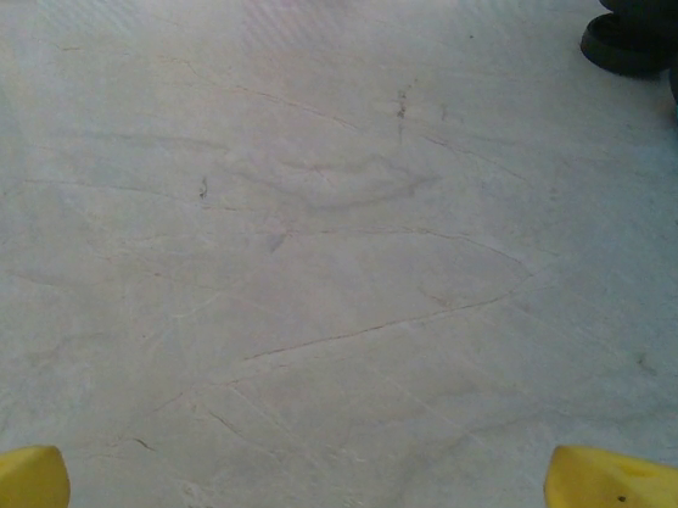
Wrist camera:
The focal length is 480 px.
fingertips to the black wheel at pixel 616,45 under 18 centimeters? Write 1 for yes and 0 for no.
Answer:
0
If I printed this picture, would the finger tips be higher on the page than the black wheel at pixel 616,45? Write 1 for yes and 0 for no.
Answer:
0
